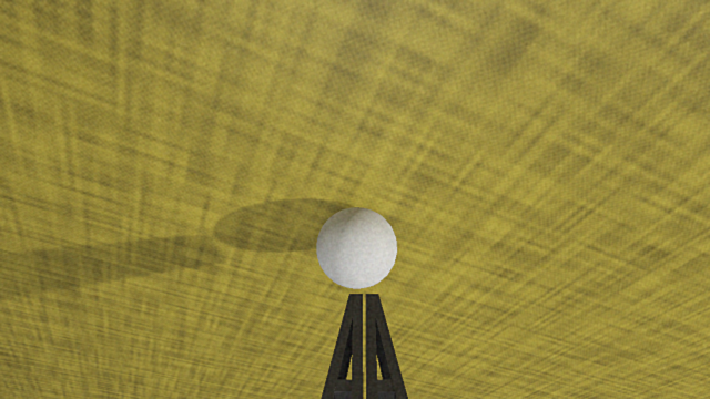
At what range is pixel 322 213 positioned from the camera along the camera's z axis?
0.15m

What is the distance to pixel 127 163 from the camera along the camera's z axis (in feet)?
0.44

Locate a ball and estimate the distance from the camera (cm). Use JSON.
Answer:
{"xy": [356, 247], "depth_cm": 12.2}

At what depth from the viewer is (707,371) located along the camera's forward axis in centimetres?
22.4

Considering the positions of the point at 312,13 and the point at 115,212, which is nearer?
the point at 312,13

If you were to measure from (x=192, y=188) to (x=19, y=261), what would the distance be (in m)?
0.11

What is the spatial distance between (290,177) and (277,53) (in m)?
0.04

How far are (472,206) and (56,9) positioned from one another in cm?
14.3

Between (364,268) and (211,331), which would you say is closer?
(364,268)

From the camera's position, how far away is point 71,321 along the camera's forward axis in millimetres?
214

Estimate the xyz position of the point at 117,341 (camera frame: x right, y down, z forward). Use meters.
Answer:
(-0.147, 0.088, 0.228)

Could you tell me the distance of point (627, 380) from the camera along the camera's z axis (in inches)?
9.29

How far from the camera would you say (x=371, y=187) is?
137 mm

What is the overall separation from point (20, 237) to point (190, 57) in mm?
131

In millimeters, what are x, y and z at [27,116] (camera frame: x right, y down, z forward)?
(-109, -27, 123)

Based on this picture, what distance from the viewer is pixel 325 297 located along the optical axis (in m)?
0.19

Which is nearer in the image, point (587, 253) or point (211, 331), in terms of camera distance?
point (587, 253)

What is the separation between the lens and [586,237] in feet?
0.49
